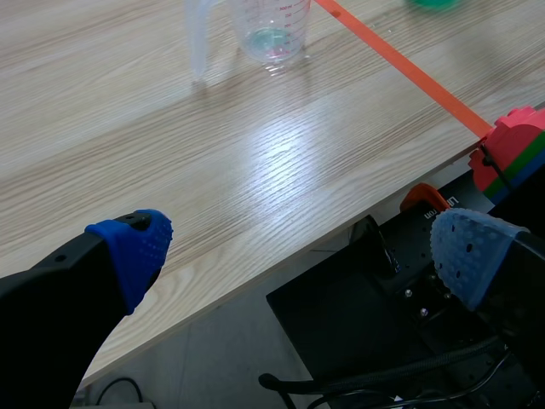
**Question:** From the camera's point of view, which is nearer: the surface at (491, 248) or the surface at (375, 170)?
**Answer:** the surface at (491, 248)

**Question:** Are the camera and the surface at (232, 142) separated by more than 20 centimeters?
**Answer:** yes

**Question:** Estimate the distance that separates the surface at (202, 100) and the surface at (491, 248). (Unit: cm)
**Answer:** 30.9 centimeters

